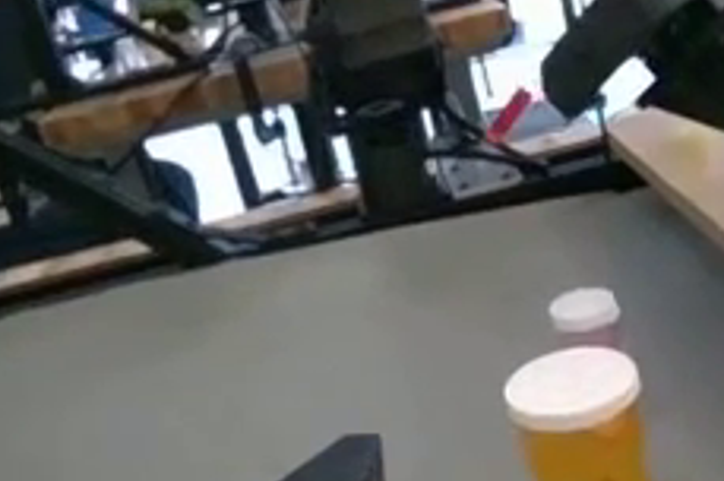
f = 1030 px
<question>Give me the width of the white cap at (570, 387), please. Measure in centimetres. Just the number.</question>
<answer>4.5</answer>
